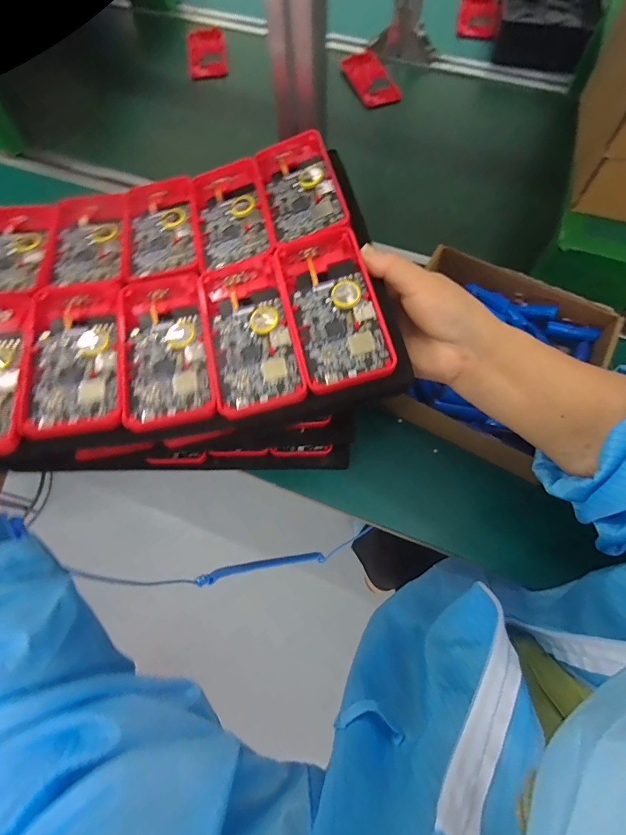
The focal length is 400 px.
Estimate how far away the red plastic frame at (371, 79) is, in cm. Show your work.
Opposite edges: (352, 53), (386, 105)
Physical span ≈ 10.5 cm
Span in pixels = √((386 − 352)² + (105 − 53)²) = 62 px
Depth = focal length × physical span ÷ span in pixels = 400 × 10.5 ÷ 62 = 67.7 cm
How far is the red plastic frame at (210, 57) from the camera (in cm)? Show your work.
Opposite edges: (207, 27), (207, 80)
Physical span ≈ 9.1 cm
Span in pixels = 80 − 27 = 53 px
Depth = focal length × physical span ÷ span in pixels = 400 × 9.1 ÷ 53 = 68.7 cm
